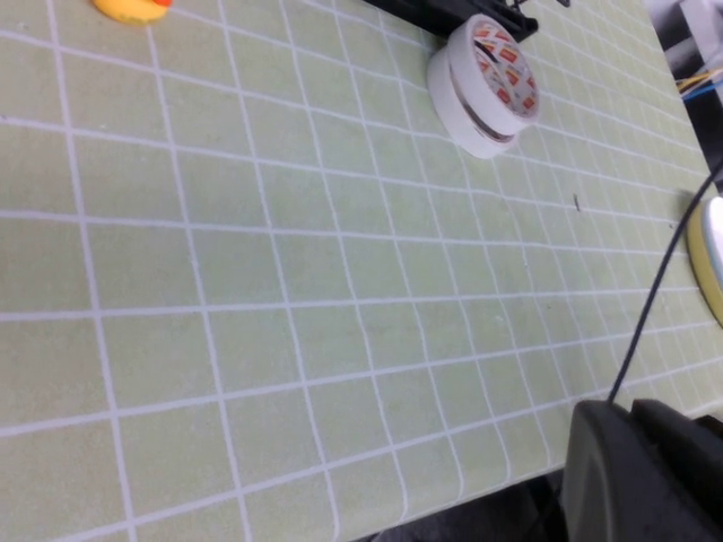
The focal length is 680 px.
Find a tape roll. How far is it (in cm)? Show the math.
Location: (465, 127)
Opposite edges: (428, 68), (497, 153)
Apparent size = √((497 − 428)² + (153 − 68)²) = 109 px
Actual size ≈ 8.2 cm
Distance from the camera = focal length × actual size ÷ apparent size = 680 × 8.2 ÷ 109 = 51.2 cm
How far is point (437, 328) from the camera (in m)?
0.411
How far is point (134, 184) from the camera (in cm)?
30.0
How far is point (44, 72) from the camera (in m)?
0.290
